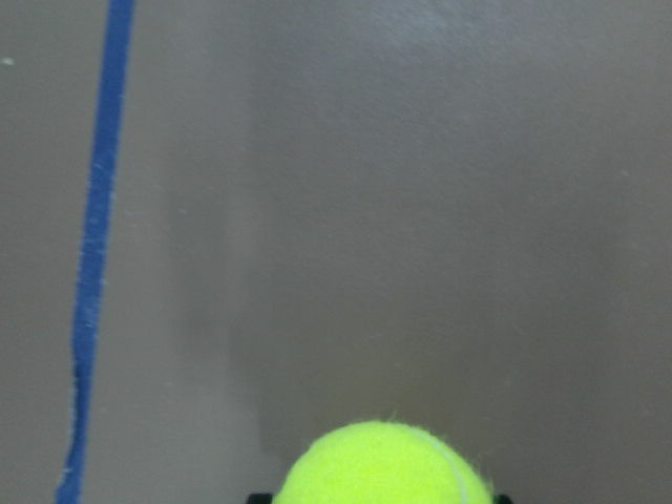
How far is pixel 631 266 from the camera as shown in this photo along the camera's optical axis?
0.171 metres

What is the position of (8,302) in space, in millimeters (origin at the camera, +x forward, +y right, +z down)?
(182, -124, 20)

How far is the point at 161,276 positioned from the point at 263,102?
7.4 centimetres

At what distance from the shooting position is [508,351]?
0.173 meters

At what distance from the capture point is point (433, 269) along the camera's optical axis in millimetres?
175

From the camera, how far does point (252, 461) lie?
0.178m

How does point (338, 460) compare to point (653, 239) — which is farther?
point (653, 239)

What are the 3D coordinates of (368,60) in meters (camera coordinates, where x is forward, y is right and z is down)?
(0.176, 0.012, -0.069)

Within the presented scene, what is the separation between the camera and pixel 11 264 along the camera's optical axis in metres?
0.182

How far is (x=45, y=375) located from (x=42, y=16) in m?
0.135

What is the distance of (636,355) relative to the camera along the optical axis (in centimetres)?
17.1

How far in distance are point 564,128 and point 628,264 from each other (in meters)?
0.053

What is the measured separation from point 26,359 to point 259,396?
0.090 meters

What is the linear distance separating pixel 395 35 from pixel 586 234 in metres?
0.099

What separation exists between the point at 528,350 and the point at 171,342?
130 millimetres

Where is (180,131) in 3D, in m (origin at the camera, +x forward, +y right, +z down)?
(0.179, -0.058, -0.044)

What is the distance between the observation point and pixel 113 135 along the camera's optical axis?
18.0 centimetres

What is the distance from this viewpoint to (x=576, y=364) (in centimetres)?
17.2

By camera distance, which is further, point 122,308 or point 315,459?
point 122,308

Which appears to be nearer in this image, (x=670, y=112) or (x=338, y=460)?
(x=338, y=460)

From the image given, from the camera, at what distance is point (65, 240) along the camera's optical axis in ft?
0.594
